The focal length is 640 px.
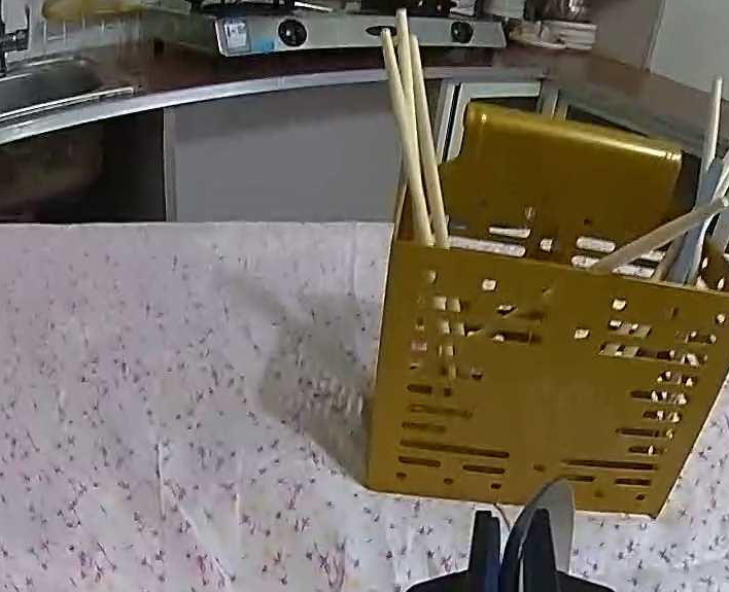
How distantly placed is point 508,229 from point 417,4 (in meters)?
1.200

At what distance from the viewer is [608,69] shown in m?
1.600

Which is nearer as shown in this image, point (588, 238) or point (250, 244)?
point (588, 238)

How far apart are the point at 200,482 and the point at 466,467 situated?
126 millimetres

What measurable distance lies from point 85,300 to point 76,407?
4.31 inches

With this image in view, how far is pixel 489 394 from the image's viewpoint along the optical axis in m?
0.258

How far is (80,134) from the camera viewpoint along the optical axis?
94.1 centimetres

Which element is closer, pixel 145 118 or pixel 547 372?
pixel 547 372

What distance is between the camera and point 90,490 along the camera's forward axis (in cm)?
27.6

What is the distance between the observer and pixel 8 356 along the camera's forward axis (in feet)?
1.157

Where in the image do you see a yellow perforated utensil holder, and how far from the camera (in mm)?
(559,377), 250 mm

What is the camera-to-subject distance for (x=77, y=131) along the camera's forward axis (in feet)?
3.058

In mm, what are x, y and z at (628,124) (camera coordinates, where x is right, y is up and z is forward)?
(561, 394, 1284)

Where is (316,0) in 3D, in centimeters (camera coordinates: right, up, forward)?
(-14.3, 69.9, 140.1)

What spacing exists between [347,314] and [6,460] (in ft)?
0.751

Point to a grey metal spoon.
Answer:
(563, 509)

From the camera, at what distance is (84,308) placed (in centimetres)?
40.2

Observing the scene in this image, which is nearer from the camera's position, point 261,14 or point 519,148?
point 519,148

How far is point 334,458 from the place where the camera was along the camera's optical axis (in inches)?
11.97
